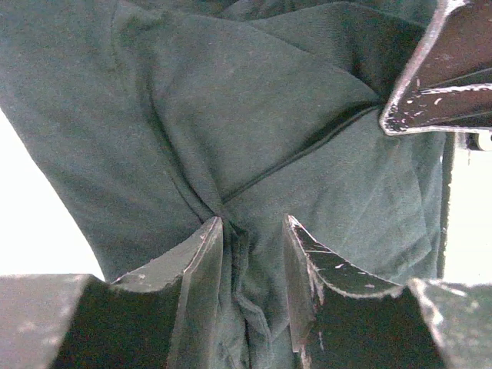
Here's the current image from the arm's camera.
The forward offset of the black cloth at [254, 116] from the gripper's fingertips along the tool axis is two inches.
